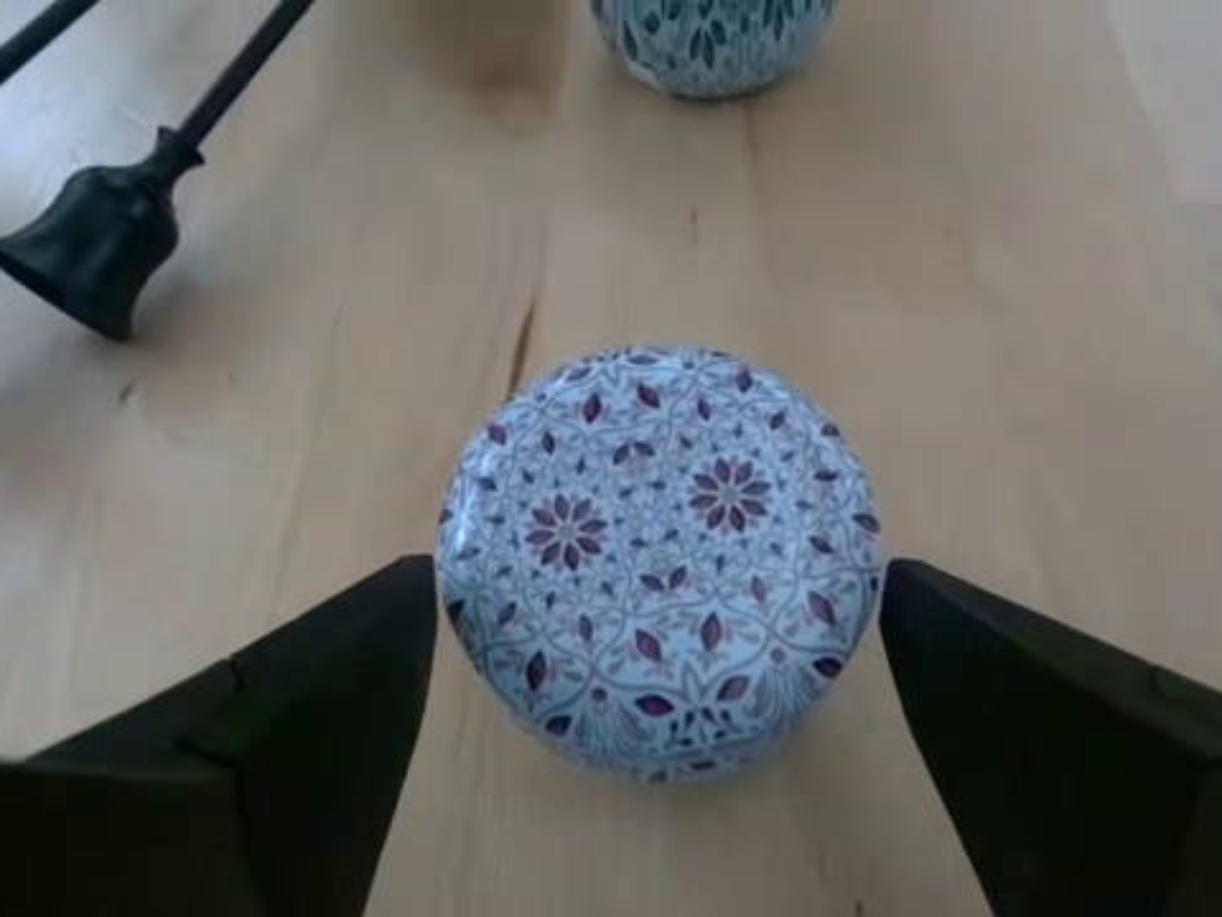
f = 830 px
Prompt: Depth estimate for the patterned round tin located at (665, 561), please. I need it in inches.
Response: 3.9

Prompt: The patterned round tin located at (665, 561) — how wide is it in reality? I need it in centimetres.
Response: 5.4

